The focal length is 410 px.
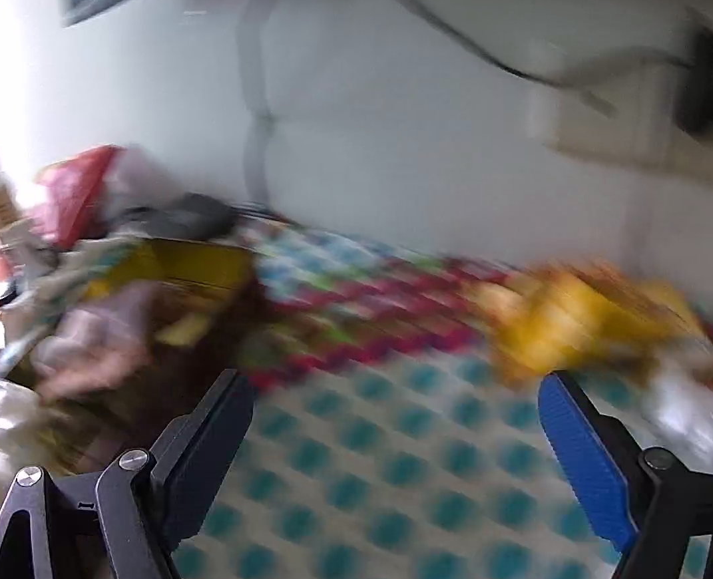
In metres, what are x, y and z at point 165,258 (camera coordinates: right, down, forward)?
(-0.191, -0.028, 0.378)

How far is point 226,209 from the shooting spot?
1.574 feet

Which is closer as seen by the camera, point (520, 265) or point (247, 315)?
point (247, 315)

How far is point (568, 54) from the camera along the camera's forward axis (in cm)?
23.0

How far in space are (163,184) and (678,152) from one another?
2.106 ft

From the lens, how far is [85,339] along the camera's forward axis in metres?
0.24

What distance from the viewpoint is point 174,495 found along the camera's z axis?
65 mm

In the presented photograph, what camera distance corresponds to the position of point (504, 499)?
0.20m

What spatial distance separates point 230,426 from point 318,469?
0.500 ft

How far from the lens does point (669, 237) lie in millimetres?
267

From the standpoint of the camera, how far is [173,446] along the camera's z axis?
0.252ft

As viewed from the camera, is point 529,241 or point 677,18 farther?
point 529,241

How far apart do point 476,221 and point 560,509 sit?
0.25 meters

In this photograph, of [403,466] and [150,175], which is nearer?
[403,466]

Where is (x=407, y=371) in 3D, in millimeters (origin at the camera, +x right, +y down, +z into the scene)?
(35, 58, 281)

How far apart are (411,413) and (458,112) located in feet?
0.77

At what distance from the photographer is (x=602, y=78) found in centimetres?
22.6

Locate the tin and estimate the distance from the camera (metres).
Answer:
(183, 264), 0.373 metres
